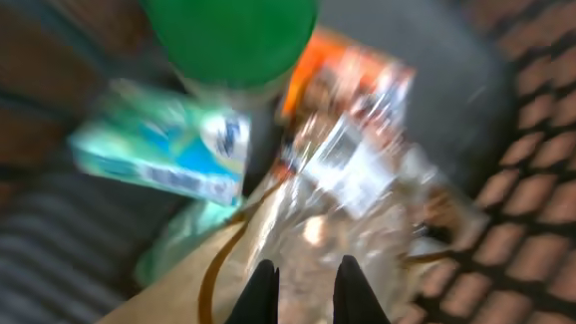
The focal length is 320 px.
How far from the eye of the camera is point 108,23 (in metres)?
0.150

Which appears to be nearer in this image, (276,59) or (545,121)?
(276,59)

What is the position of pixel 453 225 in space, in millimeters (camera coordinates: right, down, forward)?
(112, 43, 214)

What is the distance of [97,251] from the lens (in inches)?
7.82

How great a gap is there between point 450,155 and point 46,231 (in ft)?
0.897

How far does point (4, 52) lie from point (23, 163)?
7.1 cm

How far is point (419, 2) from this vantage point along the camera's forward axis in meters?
0.228

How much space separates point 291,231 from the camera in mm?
169

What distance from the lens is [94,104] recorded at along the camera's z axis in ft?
0.598

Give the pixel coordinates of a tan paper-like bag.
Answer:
[176,301]

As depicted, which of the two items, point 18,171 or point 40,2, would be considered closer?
point 40,2

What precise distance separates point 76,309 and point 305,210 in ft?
0.502

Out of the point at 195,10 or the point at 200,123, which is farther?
the point at 200,123

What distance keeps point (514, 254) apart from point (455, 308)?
0.045 m

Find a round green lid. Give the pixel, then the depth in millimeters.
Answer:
(230, 27), 130 millimeters

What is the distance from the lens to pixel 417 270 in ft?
0.694

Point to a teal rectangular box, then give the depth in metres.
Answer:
(161,146), 0.163 metres

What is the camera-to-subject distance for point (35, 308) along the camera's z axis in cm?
19.3

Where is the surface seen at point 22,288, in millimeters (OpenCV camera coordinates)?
(-155, 74, 192)

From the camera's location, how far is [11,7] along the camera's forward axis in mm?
109
